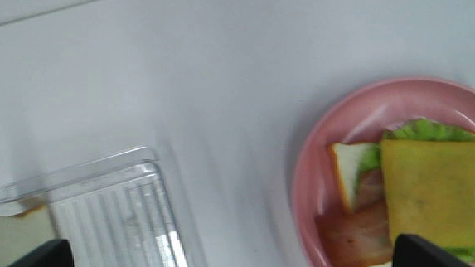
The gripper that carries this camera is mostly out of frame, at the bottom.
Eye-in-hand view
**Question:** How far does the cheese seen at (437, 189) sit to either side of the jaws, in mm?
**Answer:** 155 millimetres to the right

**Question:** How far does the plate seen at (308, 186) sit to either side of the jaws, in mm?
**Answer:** 66 millimetres to the right

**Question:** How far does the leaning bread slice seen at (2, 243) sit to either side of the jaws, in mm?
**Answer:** 164 millimetres to the left

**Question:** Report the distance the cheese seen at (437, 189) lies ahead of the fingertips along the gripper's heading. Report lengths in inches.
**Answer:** 6.9 inches

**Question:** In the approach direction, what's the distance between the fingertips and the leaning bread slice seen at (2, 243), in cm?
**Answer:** 15.9 centimetres

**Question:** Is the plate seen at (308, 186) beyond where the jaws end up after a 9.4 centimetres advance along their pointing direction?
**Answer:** yes

